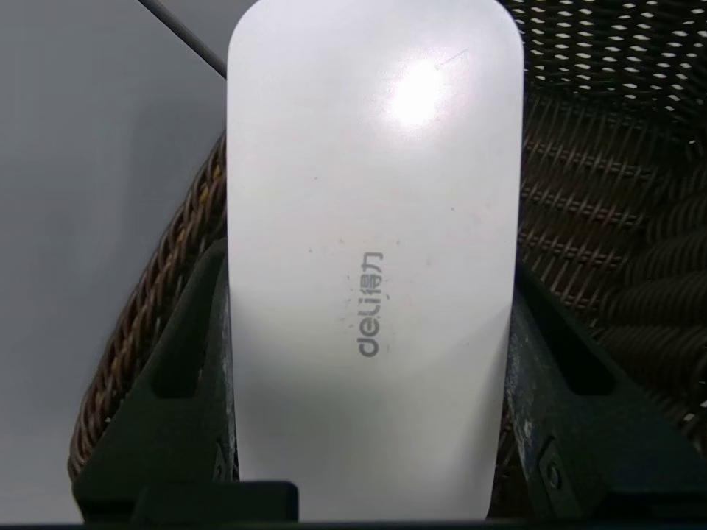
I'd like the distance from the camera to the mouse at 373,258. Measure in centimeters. 10.7 cm.
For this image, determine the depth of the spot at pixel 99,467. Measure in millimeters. 68 mm.
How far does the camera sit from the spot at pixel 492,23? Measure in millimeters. 102 mm.
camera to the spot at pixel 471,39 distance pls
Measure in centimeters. 10.2 cm.
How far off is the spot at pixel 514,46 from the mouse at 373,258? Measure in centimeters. 5.4 cm.
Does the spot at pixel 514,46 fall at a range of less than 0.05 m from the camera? Nope.
